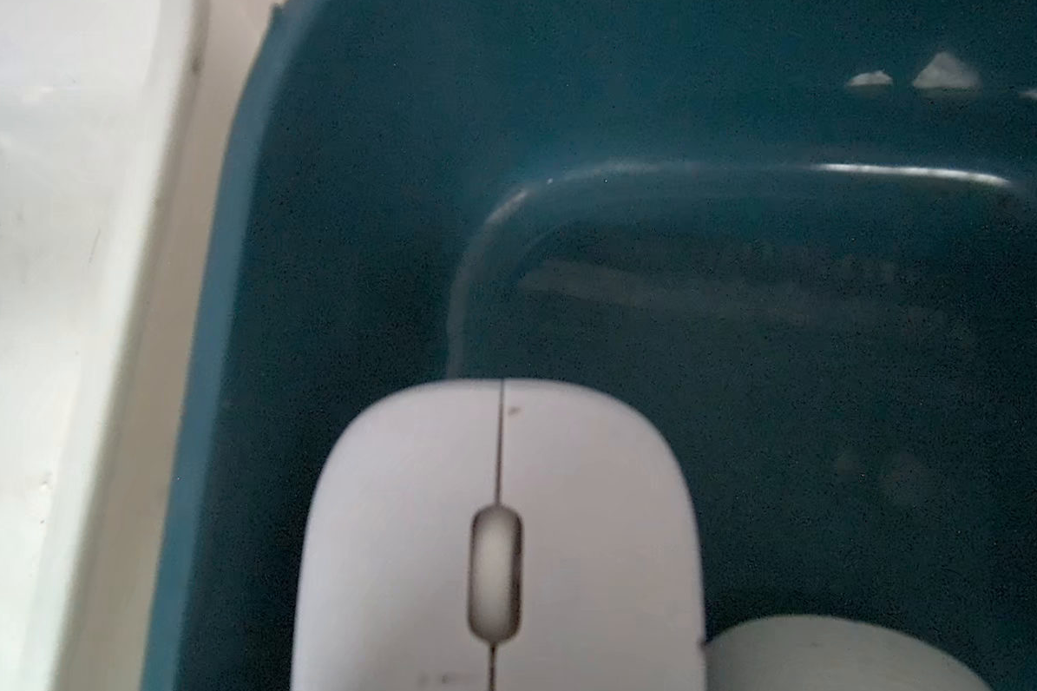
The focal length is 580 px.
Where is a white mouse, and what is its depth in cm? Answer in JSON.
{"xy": [500, 687], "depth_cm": 7.3}
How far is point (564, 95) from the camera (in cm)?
11.2
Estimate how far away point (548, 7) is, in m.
0.10
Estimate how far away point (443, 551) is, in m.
0.08
